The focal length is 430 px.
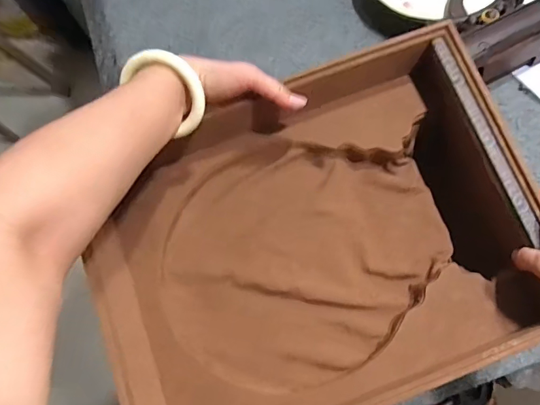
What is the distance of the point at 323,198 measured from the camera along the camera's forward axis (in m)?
0.50

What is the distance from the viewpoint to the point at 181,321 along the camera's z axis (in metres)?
0.46

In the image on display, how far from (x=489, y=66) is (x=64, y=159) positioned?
0.60 meters

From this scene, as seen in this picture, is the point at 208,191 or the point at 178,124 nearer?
the point at 178,124

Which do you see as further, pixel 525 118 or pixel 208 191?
pixel 525 118

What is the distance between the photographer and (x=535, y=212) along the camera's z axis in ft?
1.20

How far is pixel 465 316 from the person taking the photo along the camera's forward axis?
39.4 cm

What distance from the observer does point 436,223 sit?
0.47 meters

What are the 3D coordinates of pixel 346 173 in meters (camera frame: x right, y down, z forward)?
(0.092, -0.034, 0.502)

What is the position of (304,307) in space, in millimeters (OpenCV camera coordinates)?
(39, 116, 464)

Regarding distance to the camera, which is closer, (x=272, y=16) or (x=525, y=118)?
(x=525, y=118)

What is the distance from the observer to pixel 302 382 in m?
0.43

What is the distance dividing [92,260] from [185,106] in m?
0.17

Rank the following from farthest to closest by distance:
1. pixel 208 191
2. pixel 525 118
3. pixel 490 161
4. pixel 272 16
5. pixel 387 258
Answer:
pixel 272 16, pixel 525 118, pixel 208 191, pixel 387 258, pixel 490 161

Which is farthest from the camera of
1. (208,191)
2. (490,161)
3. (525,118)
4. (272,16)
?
(272,16)

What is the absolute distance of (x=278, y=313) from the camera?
466 mm

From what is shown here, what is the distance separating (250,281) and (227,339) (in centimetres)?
6.6

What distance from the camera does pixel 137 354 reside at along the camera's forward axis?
0.42 m

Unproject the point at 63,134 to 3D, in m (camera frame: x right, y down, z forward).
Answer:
(-0.137, -0.044, 0.335)

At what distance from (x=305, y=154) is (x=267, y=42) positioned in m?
0.38

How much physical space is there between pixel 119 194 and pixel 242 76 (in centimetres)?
16.5

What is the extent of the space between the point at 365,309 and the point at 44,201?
0.30m

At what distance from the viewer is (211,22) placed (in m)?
0.84
